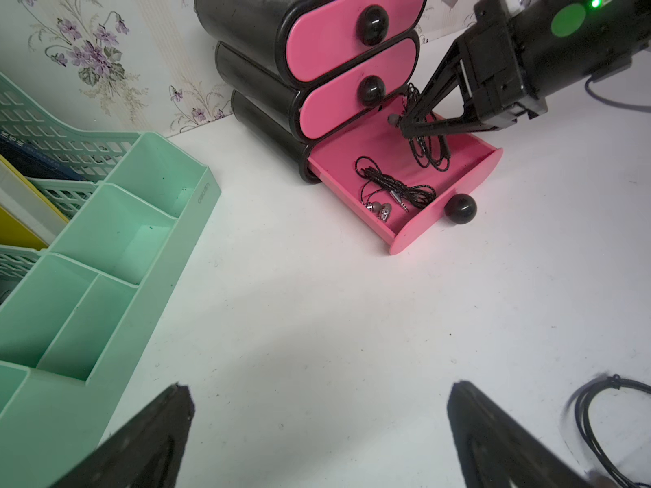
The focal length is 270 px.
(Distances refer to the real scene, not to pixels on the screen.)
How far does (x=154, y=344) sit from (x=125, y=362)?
26 mm

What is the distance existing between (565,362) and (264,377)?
252 millimetres

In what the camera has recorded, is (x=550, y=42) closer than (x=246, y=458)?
Yes

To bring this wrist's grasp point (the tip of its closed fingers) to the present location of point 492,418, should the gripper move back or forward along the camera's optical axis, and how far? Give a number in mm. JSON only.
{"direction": "back", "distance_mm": 20}

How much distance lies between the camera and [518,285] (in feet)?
0.879

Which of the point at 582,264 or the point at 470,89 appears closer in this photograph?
the point at 470,89

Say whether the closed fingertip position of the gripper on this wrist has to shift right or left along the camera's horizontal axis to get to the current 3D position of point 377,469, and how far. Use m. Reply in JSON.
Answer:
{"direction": "right", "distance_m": 0.040}

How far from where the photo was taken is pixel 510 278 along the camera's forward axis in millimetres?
272

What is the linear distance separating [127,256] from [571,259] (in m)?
0.464

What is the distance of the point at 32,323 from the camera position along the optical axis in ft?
0.731

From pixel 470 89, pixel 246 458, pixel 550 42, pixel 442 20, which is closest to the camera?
pixel 550 42

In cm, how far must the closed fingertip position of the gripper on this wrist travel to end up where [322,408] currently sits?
15.3

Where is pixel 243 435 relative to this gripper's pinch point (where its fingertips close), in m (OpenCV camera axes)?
(-0.065, 0.096, 0.127)

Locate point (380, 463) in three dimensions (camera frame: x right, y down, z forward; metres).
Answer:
(0.040, 0.152, 0.205)

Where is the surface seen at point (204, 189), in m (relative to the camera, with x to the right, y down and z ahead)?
(-0.153, -0.064, 0.340)

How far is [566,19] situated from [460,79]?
2.60 inches

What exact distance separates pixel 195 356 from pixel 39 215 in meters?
0.227

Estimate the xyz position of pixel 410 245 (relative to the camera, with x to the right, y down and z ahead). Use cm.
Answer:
(9.3, 0.1, 30.4)

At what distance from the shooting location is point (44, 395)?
0.185 metres

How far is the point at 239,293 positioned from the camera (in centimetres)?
29.2

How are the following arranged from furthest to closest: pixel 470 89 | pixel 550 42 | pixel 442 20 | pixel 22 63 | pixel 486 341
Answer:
1. pixel 442 20
2. pixel 22 63
3. pixel 486 341
4. pixel 470 89
5. pixel 550 42

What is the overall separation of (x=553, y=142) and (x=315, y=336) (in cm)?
38.8

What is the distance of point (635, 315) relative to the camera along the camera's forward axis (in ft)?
0.800

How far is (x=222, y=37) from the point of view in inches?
11.84

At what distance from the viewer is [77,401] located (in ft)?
0.680

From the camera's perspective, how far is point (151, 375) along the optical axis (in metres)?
0.254
